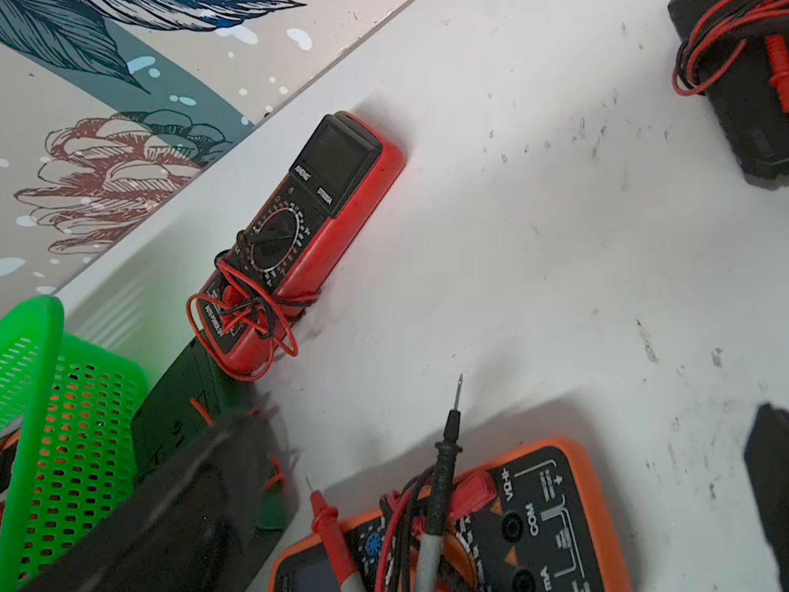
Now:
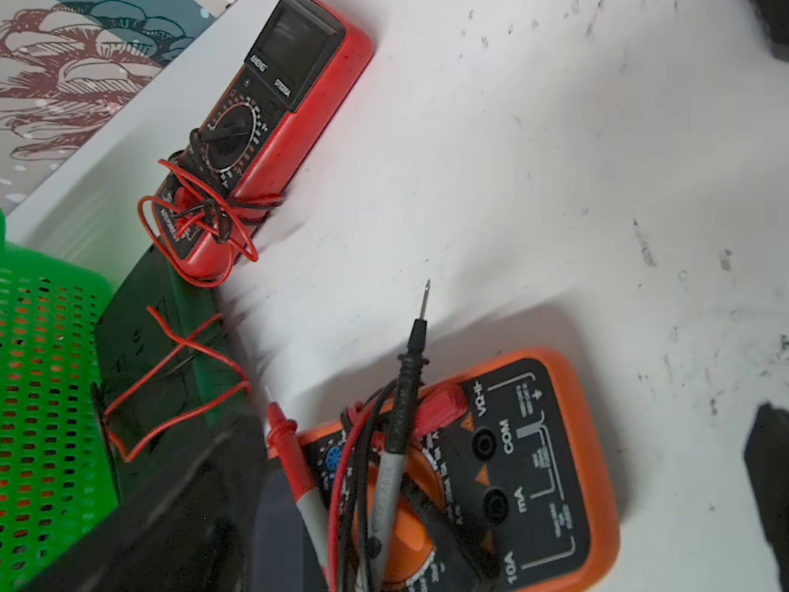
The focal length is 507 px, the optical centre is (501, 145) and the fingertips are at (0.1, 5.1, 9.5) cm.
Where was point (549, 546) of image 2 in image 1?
out of view
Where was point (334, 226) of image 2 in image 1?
[367, 323]
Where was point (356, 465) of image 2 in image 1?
[397, 550]
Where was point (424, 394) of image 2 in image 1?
[458, 480]
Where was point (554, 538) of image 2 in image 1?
out of view
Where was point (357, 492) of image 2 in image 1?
[399, 575]
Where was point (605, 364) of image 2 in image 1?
[617, 453]
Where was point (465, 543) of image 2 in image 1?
out of view
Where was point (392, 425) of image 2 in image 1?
[430, 509]
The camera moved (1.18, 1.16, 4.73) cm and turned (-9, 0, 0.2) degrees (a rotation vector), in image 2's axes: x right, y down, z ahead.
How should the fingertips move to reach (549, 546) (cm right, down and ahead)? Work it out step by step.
In image 1: out of view, so can't triangulate
Depth ≈ 17.2 cm
Right of the camera ≈ 1.6 cm
Down from the camera ≈ 12.7 cm
Offset = (right, down, depth) - fingertips = (1.6, 12.7, 17.2) - (0.1, 5.1, 9.5) = (1.5, 7.6, 7.7) cm
If I closed now, would that point be between the fingertips? no
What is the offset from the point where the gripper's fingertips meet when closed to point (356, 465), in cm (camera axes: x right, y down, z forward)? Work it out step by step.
In image 1: (397, 550)
Lens distortion: small
With the camera's turn undone = (397, 550) rotated by (9, 0, -0.2) degrees = (409, 434)
Parallax in x = 409 - 356 = 53 px
Pixels from centre = 409 - 501 = -92 px
Depth = (focal length * move right - pixels from centre * move ahead) / parallax = (507 * 1.18 - (-92) * 4.73) / 53 = (598.26 - (-435.16)) / 53 = 1033.42 / 53 = 19.5 cm
Right of the camera ≈ -5.6 cm
Down from the camera ≈ 11.6 cm
Offset = (right, down, depth) - fingertips = (-5.6, 11.6, 19.5) - (0.1, 5.1, 9.5) = (-5.7, 6.5, 10.0) cm
If I closed now, would that point be between the fingertips? no
